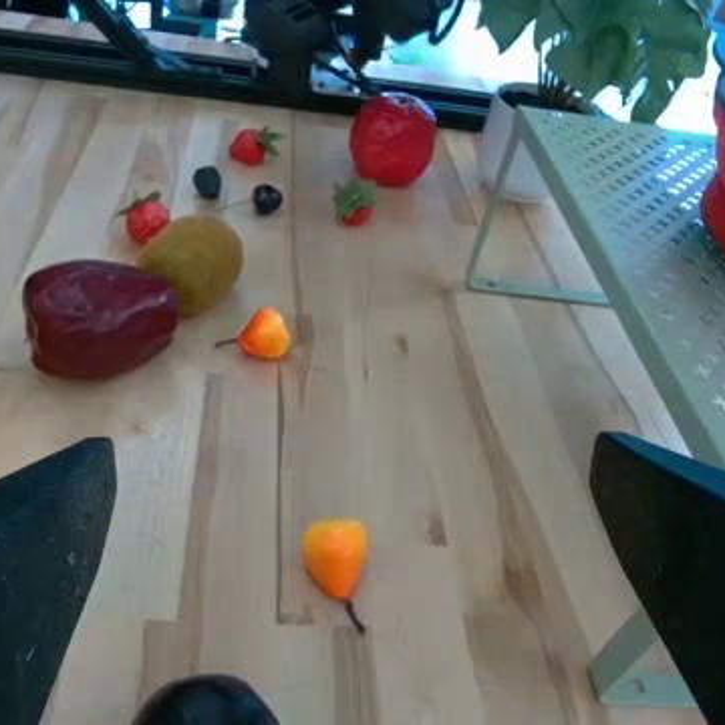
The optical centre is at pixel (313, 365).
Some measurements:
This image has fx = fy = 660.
pos of the red pomegranate relative to cam, x right, y down, z forward, in meters
(0.076, -0.199, 0.571)

